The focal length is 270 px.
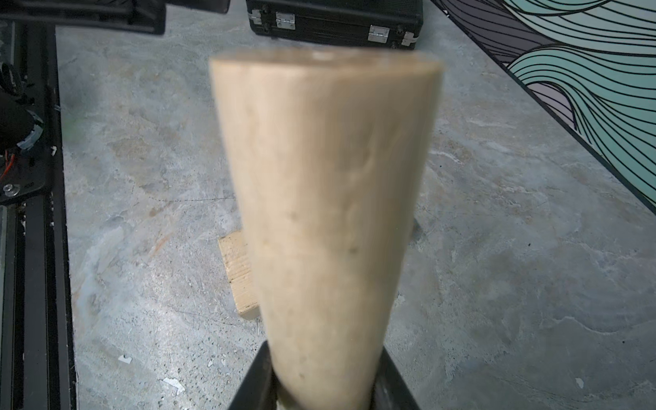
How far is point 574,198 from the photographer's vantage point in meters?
0.39

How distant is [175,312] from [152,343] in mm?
33

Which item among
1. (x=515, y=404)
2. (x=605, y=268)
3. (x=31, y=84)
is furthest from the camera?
(x=31, y=84)

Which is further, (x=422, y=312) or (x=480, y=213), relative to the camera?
(x=480, y=213)

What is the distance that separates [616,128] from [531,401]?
40.8 cm

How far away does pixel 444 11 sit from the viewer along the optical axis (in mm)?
614

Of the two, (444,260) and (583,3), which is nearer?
(444,260)

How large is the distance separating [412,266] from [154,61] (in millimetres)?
519

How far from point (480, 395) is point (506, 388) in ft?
0.10

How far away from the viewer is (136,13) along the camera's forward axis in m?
0.13

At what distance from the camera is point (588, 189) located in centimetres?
40.0

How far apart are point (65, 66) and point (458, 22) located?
2.489 ft

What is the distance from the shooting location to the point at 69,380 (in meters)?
0.25

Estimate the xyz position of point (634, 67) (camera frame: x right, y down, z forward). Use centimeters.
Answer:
(43.1, -18.2, 39.0)

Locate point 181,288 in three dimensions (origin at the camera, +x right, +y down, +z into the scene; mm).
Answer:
(-165, 88, 293)

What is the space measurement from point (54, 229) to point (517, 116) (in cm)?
68.5

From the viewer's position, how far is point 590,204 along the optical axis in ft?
1.28

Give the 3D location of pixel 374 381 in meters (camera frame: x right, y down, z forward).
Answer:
(0.013, 0.046, 0.075)

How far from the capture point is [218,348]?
0.27 metres

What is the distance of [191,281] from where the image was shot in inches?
11.72

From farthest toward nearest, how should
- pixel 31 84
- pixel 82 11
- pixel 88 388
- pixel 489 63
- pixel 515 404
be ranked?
pixel 489 63 > pixel 31 84 > pixel 515 404 > pixel 88 388 > pixel 82 11

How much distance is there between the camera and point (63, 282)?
0.28 meters

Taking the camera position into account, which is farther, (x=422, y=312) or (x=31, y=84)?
(x=31, y=84)
